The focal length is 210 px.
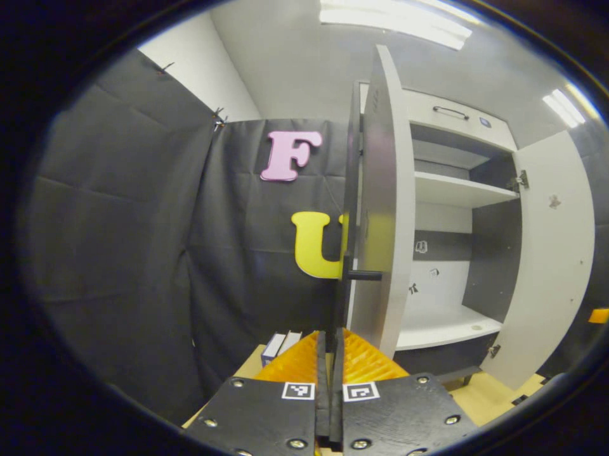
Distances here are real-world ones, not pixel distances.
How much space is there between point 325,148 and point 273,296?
66.5cm

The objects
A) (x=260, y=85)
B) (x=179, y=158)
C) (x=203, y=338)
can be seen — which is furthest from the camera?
(x=260, y=85)

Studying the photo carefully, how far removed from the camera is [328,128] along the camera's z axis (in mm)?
766

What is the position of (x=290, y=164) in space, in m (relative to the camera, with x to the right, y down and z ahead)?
(-0.058, -0.282, 0.765)

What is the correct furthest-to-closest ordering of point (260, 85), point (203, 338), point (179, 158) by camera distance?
point (260, 85) → point (179, 158) → point (203, 338)

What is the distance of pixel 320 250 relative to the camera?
69.5 centimetres

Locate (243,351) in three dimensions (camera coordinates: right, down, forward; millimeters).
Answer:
(-255, 541, 628)

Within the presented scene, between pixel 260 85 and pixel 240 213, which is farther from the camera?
pixel 260 85

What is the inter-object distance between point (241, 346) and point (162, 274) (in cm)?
46.0

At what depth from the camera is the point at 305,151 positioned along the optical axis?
764 mm

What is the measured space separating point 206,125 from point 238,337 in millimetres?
1095

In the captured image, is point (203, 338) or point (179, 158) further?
point (179, 158)

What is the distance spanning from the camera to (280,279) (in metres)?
0.677

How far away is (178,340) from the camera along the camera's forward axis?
2.079 ft

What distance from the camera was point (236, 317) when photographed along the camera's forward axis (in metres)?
0.652

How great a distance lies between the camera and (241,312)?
65.5 cm

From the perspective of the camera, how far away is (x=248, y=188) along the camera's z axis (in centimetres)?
74.4

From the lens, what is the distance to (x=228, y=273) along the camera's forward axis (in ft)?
2.245

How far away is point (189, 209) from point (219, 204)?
147mm

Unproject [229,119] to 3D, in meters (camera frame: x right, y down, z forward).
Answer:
(-0.442, -0.691, 0.939)

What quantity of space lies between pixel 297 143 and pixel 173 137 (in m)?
0.687

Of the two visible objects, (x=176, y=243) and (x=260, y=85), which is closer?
(x=176, y=243)

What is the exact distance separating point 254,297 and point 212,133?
84.7cm
